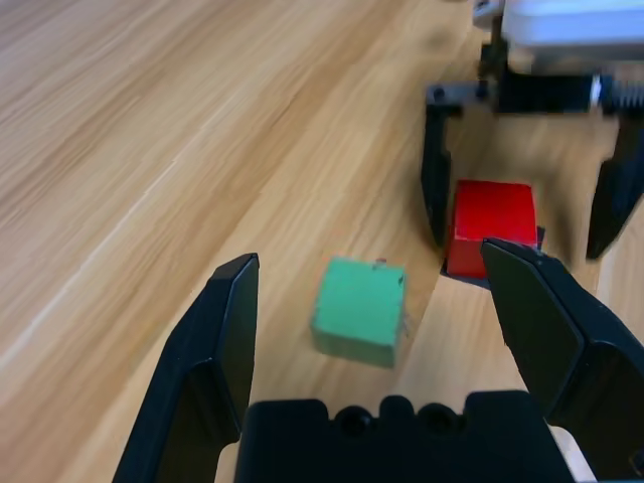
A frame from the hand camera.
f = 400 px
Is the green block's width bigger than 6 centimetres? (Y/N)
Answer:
N
